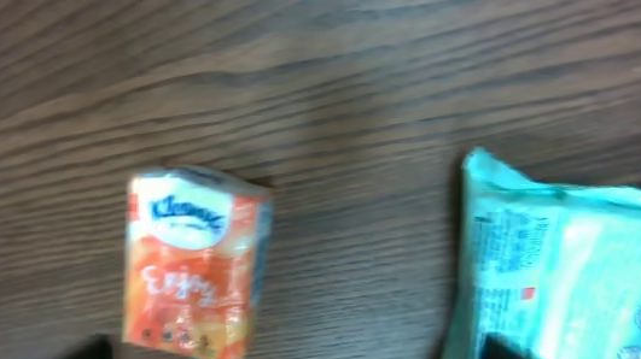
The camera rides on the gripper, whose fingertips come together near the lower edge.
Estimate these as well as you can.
Q: Please say distance from gripper finger tip until the packet near column 198, row 211.
A: 7.1 centimeters
